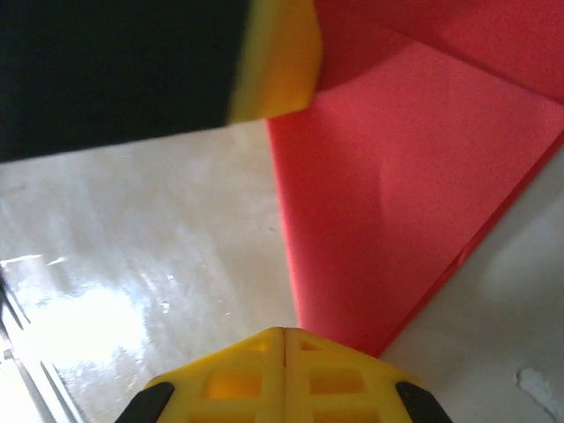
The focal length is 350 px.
Relative to pixel [406, 207], pixel [215, 319] is further back by 2 in.
Taking depth into account, pixel [91, 185] and pixel [180, 143] are 3 in apart.
Seen from the camera, pixel [367, 237] lies at a depth of 3 in.
The distance from the camera to pixel [110, 308] is 7 in.
Between pixel [11, 124] and pixel [91, 185], the one that comes first in depth is pixel [11, 124].
The camera sees pixel [180, 143] at a depth of 5 in.
The straight-line distance between pixel [215, 319] and pixel [406, 207] is 3 in.
